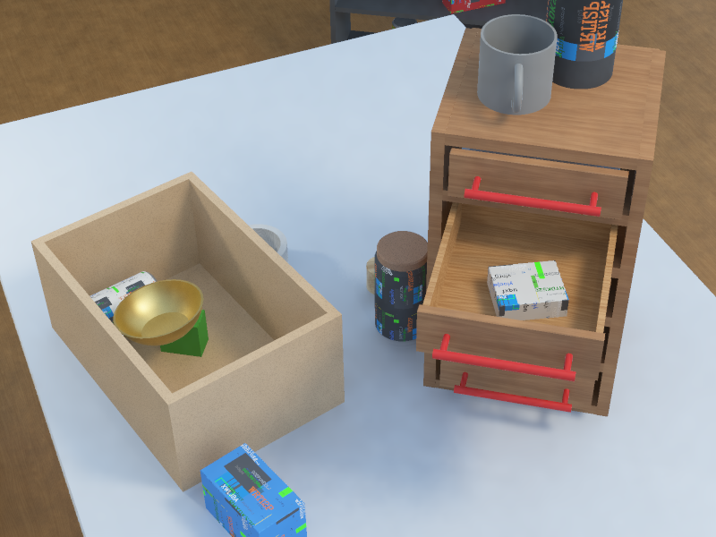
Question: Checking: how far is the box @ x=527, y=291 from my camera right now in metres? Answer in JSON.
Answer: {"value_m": 1.50}

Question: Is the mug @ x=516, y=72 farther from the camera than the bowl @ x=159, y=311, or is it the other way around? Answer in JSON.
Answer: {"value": "bowl"}

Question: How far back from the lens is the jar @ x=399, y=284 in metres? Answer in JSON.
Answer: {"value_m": 1.78}

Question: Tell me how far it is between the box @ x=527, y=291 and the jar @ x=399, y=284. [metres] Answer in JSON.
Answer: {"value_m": 0.31}

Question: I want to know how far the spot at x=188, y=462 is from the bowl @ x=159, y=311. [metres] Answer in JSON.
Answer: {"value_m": 0.26}

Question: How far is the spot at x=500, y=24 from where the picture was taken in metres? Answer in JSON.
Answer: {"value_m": 1.54}

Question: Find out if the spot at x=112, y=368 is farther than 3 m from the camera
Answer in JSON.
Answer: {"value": false}

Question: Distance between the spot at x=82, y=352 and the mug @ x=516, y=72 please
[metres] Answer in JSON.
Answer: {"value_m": 0.74}

